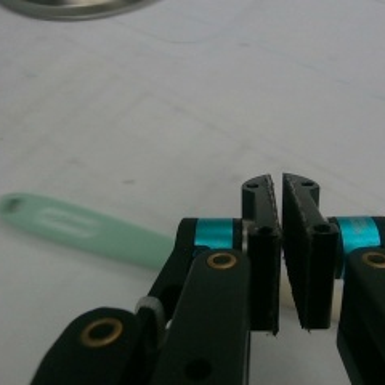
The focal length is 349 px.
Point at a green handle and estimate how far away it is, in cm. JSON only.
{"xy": [85, 228], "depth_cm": 13.1}
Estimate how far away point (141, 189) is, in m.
0.139
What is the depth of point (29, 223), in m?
0.133
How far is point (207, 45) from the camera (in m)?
0.182
